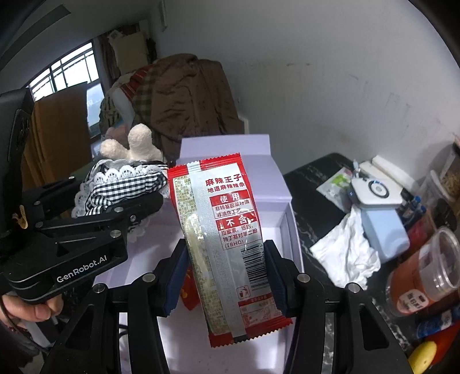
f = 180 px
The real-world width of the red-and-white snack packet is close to 48 millimeters.
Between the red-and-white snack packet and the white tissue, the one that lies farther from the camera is the white tissue.
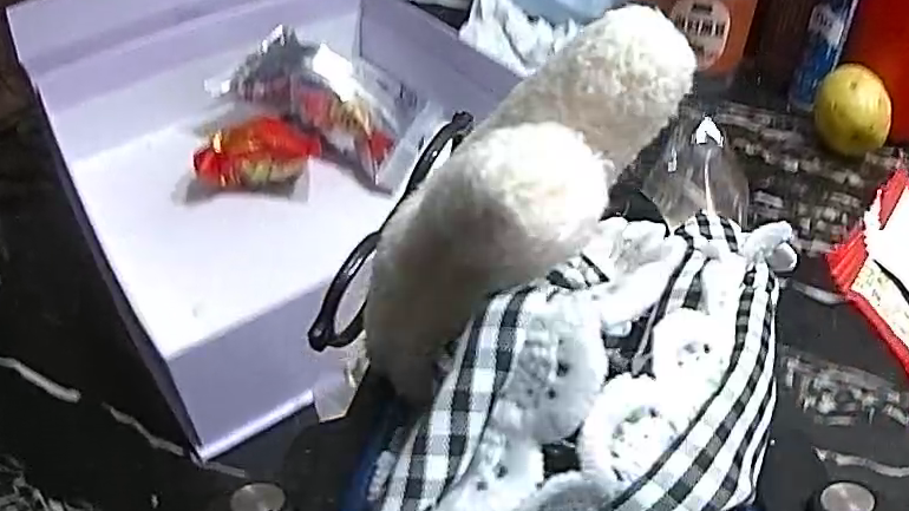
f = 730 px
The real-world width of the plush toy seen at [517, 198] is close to 17 millimeters.
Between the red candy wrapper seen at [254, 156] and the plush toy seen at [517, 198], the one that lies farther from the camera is the red candy wrapper.
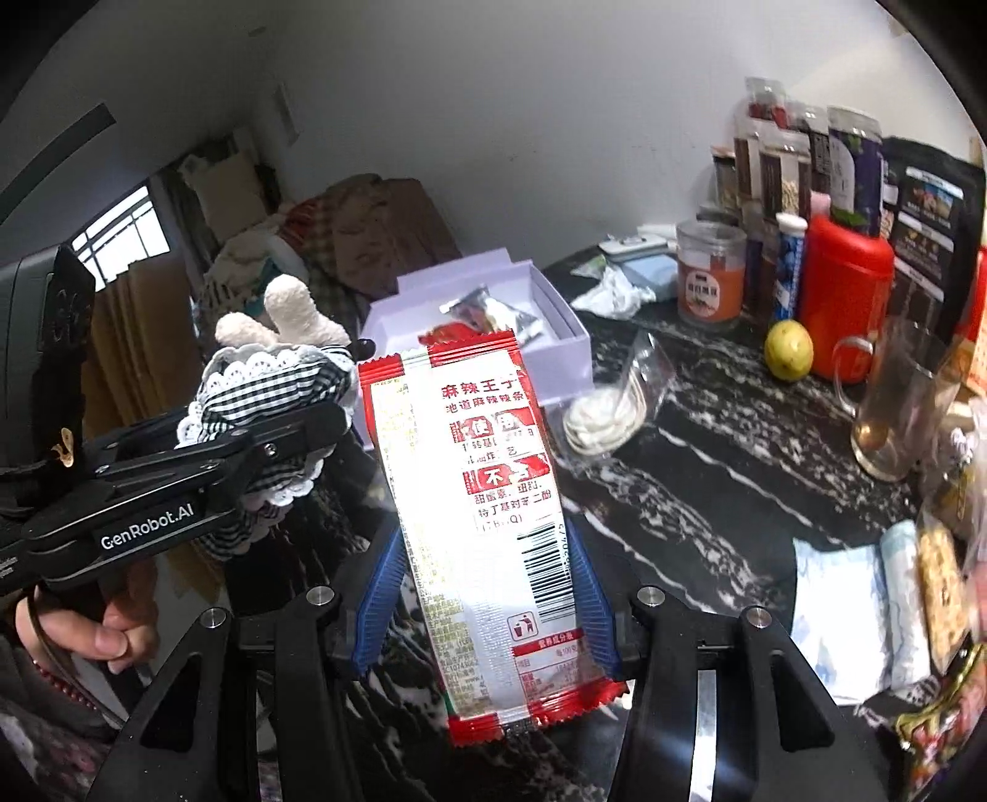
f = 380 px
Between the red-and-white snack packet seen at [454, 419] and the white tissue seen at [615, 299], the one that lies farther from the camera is the white tissue.
